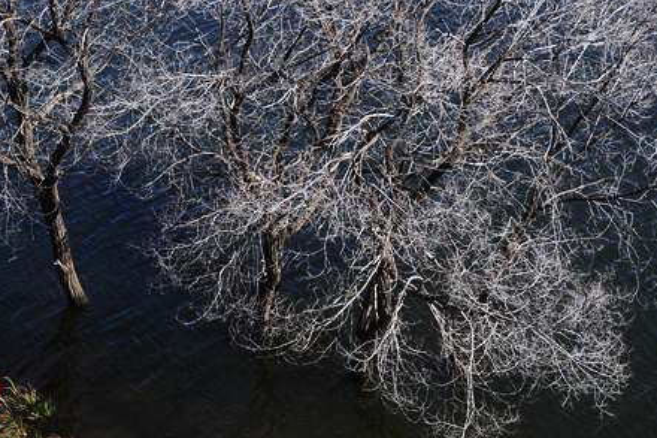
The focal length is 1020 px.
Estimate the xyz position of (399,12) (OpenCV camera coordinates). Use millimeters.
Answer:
(1115, -3281, 16469)

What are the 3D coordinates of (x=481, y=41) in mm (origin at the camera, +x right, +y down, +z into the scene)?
(2645, -3095, 18162)

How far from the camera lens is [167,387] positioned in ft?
63.4

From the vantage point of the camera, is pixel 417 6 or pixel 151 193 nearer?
pixel 417 6

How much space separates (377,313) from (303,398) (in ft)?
7.83

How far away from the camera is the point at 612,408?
19.1 m

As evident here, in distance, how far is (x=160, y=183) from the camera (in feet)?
78.4

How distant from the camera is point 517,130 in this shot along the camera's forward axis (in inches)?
672

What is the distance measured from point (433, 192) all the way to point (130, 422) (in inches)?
275

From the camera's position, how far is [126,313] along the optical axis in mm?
20920

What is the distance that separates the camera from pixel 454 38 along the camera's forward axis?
53.9ft

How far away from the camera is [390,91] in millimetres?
18375

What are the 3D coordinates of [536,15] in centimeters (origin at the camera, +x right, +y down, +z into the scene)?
(368, -362, 1868)

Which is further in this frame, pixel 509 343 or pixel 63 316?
pixel 63 316

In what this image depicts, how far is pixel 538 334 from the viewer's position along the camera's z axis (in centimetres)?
1608

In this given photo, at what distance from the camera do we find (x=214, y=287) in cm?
2089

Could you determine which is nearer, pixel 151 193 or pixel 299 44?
pixel 299 44

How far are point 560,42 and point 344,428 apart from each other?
25.9ft

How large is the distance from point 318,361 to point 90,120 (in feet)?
20.9

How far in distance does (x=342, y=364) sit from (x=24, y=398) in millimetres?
6110

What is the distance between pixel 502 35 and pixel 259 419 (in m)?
8.12
